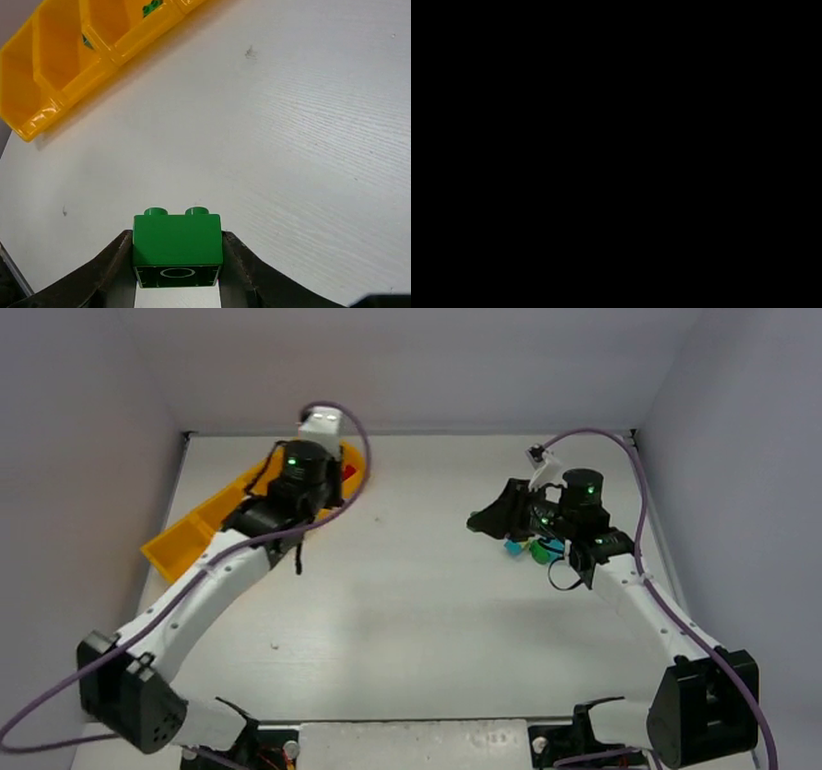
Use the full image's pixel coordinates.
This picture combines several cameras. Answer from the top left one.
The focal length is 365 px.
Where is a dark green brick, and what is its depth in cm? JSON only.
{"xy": [178, 239], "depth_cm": 12.7}
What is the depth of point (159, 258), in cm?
12.5
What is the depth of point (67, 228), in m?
0.550
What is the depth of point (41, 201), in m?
0.613
